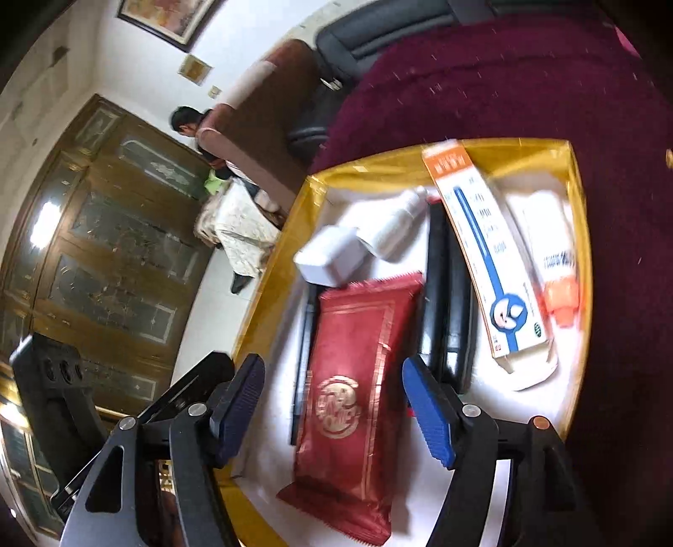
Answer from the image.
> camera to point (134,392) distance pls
216.1 cm
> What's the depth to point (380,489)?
10.1 cm
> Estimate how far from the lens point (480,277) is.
10.6 cm
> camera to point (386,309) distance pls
13.9 cm
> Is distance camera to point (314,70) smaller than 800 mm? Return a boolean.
false
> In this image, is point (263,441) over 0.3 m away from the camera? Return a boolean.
false
